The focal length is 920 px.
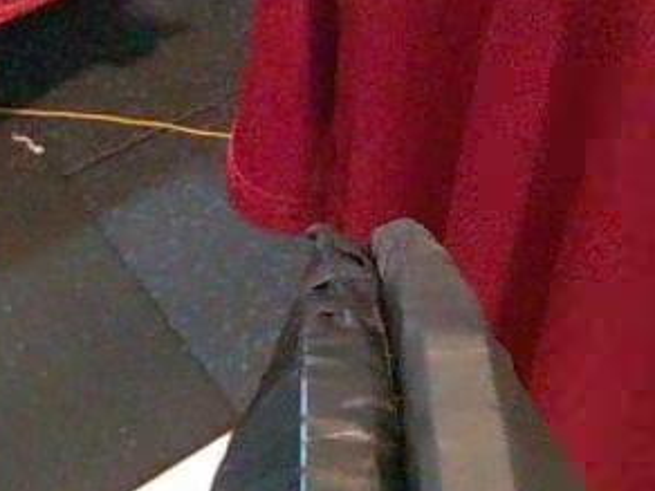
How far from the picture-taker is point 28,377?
100.7cm

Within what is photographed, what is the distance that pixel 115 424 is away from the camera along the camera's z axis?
0.976m

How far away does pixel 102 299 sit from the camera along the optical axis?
3.484 ft

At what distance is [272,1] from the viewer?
401mm

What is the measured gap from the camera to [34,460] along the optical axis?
3.130 feet

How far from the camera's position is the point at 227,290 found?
106.4cm

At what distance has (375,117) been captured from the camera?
0.376 meters

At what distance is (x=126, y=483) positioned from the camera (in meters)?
0.941

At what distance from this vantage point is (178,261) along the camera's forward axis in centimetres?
108.9
